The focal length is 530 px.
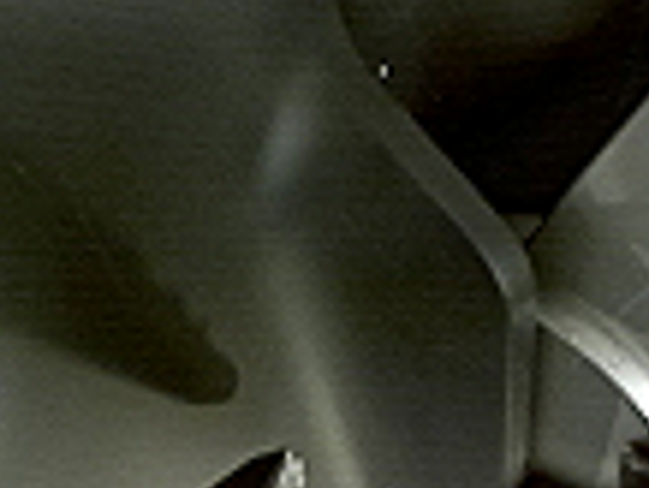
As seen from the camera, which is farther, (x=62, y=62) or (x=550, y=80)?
(x=550, y=80)

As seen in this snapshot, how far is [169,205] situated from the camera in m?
0.114

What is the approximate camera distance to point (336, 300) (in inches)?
5.34

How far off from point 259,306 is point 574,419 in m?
0.088

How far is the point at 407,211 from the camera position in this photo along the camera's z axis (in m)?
0.120

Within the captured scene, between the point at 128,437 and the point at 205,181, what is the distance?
0.060 metres

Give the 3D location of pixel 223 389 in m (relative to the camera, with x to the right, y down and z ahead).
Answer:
(-0.025, 0.036, 0.133)

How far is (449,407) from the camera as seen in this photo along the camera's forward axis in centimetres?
14.0

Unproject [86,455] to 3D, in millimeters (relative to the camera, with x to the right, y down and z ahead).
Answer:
(-51, 46, 117)

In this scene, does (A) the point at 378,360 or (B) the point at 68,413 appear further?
(A) the point at 378,360

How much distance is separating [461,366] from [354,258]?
3.8cm

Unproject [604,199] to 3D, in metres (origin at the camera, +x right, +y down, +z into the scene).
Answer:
(0.061, -0.010, 0.112)

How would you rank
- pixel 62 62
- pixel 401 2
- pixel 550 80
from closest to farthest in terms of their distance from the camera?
pixel 62 62
pixel 401 2
pixel 550 80

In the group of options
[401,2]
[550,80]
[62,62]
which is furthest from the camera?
[550,80]

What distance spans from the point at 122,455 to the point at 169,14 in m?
0.094

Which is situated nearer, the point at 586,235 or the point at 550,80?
the point at 586,235

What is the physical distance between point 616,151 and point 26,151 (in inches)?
4.39

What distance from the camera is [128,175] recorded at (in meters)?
0.108

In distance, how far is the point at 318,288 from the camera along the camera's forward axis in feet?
0.441

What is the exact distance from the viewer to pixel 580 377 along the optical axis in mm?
129

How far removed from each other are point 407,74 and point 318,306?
86mm

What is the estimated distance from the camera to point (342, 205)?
12.7cm

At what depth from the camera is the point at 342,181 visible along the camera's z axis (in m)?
0.125
